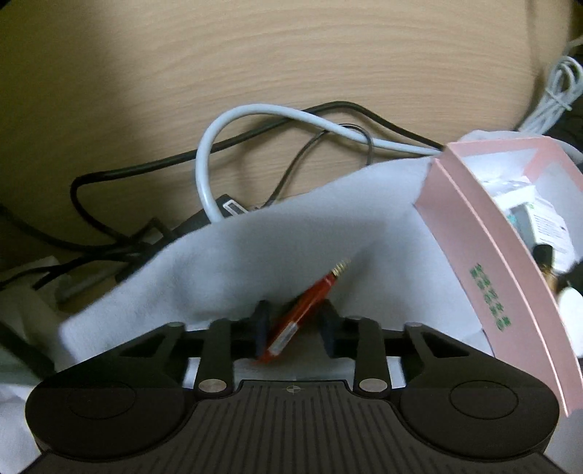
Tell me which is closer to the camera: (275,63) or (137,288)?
(137,288)

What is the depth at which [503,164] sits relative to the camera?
191mm

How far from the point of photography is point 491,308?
0.137 m

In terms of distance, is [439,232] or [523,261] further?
[439,232]

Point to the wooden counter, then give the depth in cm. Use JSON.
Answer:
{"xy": [292, 55], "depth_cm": 15.0}

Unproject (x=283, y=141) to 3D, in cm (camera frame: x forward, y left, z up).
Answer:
(20.0, 0.8, 8.0)

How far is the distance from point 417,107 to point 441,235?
12.4cm

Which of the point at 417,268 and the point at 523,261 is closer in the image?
the point at 523,261

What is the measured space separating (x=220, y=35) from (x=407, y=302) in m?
0.213

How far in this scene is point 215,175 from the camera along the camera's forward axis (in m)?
0.204

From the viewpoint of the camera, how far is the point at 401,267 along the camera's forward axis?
0.184m

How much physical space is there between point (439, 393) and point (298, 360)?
0.339 feet

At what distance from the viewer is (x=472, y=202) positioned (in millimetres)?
140

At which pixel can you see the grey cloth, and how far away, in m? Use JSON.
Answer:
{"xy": [255, 255], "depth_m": 0.138}

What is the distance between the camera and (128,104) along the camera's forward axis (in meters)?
0.138

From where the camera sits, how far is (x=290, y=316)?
14.7 cm

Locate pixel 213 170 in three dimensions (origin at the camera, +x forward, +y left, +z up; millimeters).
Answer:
(199, 62, 58)

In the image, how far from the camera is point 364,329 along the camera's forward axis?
0.095 meters

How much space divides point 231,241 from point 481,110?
0.991 feet
